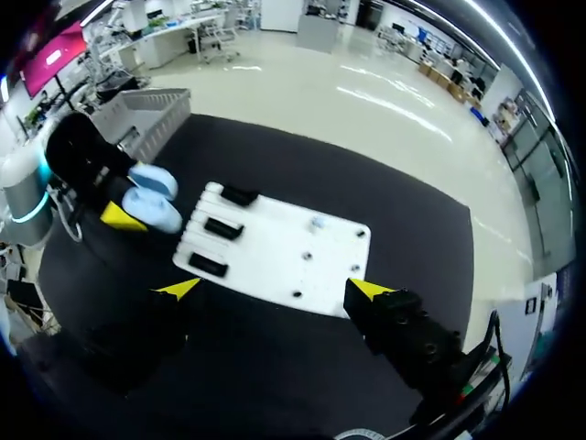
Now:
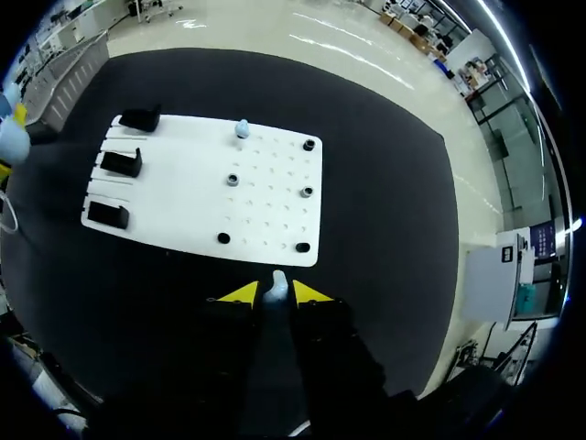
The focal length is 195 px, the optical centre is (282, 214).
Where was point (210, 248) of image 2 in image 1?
[287, 300]
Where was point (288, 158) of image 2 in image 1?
[346, 243]
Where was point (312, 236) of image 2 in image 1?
hidden
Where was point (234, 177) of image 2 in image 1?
[310, 255]
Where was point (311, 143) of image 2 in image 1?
[363, 233]
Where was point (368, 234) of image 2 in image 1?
hidden
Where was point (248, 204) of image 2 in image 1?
[316, 274]
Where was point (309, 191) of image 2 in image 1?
[357, 268]
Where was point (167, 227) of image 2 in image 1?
[257, 282]
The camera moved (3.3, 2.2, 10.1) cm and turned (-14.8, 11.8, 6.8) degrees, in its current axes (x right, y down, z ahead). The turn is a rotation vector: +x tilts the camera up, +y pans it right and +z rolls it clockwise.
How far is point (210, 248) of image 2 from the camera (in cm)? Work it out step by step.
Same point in image 1: (287, 300)
Lens distortion: too large to triangulate
Estimated depth ≈ 18.2 cm
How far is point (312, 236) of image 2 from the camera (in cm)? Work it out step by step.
Same point in image 1: hidden, so can't triangulate
Estimated depth ≈ 21.0 cm
